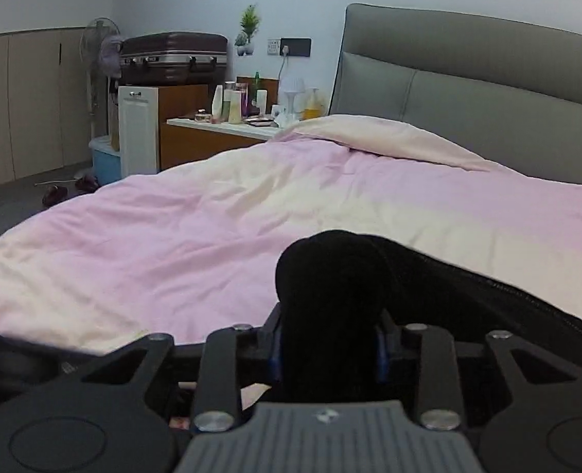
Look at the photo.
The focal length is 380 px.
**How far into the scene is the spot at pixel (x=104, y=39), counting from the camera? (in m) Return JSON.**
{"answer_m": 2.182}

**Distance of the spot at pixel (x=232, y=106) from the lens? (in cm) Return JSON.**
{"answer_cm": 151.1}

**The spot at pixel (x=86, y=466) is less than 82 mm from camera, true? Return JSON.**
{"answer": true}

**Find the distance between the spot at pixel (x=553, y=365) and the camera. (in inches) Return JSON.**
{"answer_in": 2.6}

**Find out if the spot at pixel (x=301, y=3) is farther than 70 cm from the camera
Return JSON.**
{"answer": true}

